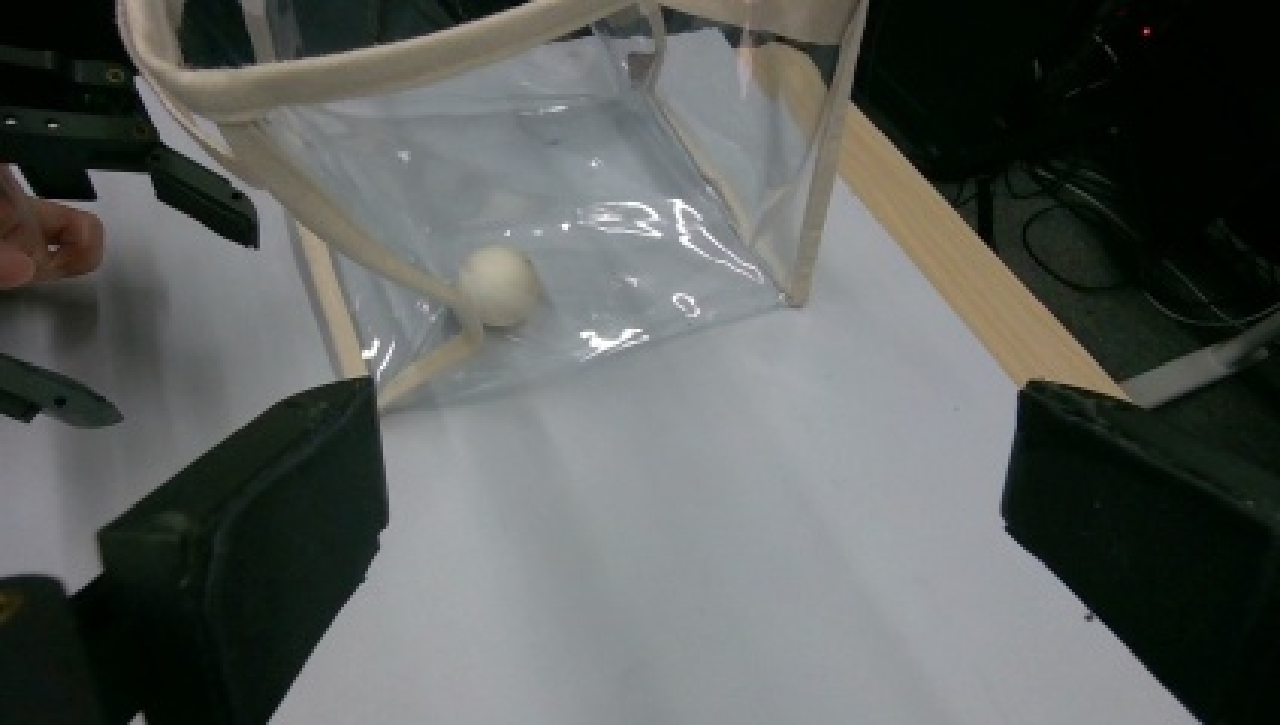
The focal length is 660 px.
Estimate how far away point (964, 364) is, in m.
0.376
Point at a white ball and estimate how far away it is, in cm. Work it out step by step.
Pixel: (499, 282)
Endpoints: (477, 249), (526, 318)
Size in the image = sqrt((526 - 477)**2 + (318 - 249)**2) = 85 px
Actual size ~ 4.0 cm
Depth = focal length * actual size / size in the image = 660 * 4.0 / 85 = 31.1 cm
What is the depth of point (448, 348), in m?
0.277
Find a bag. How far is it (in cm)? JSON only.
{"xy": [544, 164], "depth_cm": 41.0}
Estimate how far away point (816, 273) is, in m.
0.397
